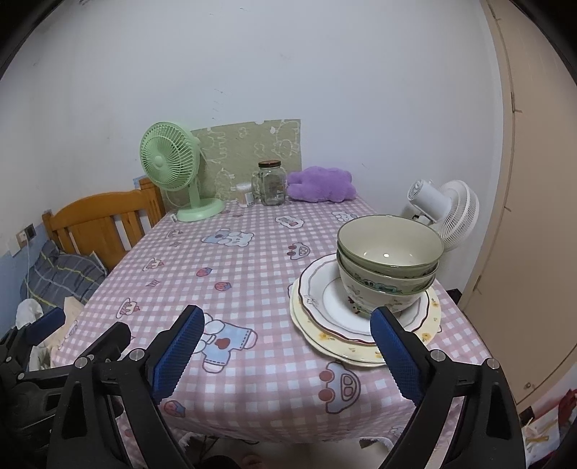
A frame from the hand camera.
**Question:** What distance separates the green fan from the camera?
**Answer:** Looking through the camera, the green fan is about 0.490 meters away.

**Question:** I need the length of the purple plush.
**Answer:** Tip to tip, the purple plush measures about 0.215 meters.

